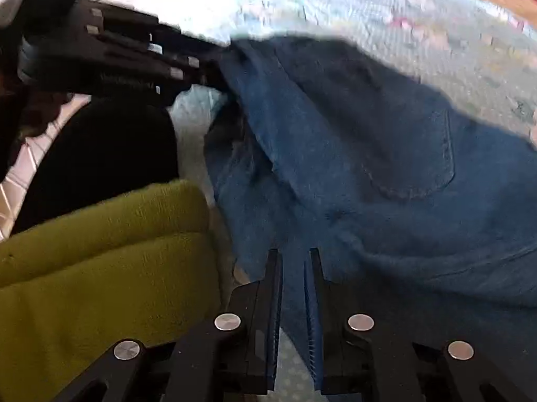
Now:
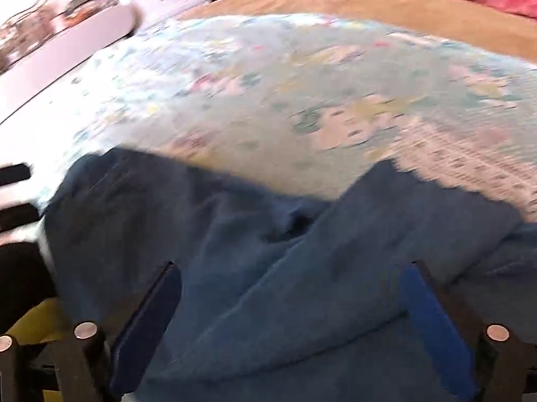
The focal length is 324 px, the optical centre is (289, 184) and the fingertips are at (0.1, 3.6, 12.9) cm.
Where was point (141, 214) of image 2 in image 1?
[378, 104]
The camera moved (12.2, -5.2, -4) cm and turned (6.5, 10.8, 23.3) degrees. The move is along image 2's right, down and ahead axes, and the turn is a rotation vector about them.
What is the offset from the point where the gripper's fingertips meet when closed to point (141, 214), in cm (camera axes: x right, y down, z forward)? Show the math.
In image 1: (378, 104)
Lens distortion: too large to triangulate
Estimated depth: about 25.6 cm
Right of the camera: about -12.7 cm
Down from the camera: about 2.6 cm
Offset = (right, down, depth) - fingertips = (-12.7, 2.6, 25.6) - (0.1, 3.6, 12.9) = (-12.8, -1.0, 12.7) cm
Between the fingers? no
